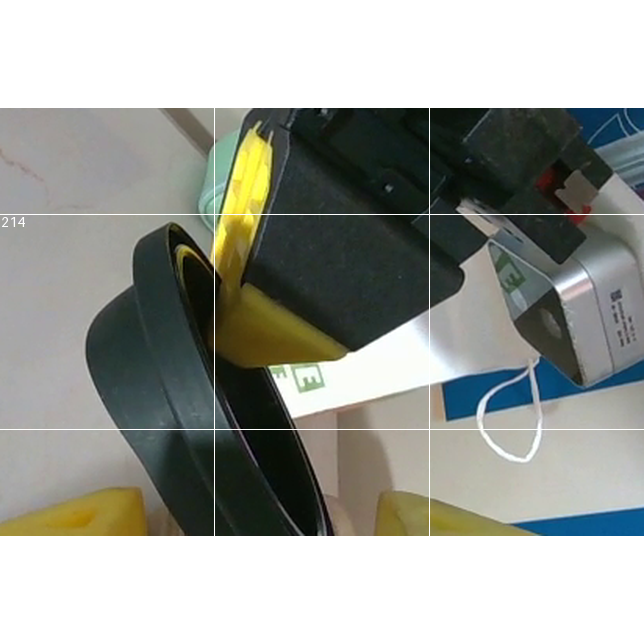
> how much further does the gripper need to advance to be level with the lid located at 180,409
2.0 cm
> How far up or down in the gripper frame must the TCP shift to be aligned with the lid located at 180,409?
Up: 0.6 cm
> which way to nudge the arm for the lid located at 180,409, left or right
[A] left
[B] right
A
